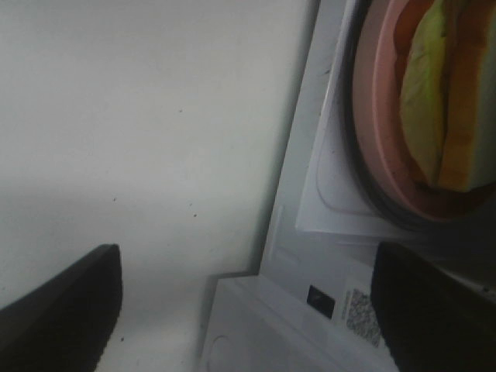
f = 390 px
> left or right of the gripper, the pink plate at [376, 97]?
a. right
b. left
a
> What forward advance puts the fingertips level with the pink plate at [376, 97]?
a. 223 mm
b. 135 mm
b
